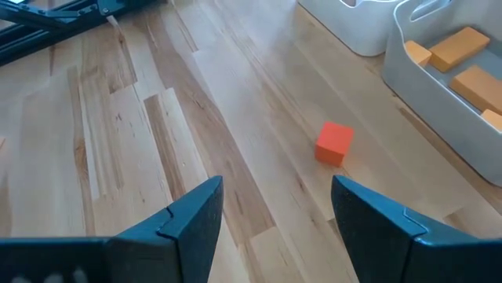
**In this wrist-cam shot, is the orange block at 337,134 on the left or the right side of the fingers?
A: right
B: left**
A

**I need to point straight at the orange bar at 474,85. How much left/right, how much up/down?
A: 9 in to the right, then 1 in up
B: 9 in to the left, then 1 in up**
A

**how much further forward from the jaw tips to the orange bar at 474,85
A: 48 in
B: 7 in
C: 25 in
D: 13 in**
B

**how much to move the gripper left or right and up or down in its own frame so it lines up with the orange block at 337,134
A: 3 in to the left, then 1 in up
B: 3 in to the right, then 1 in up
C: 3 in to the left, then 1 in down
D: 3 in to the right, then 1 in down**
D

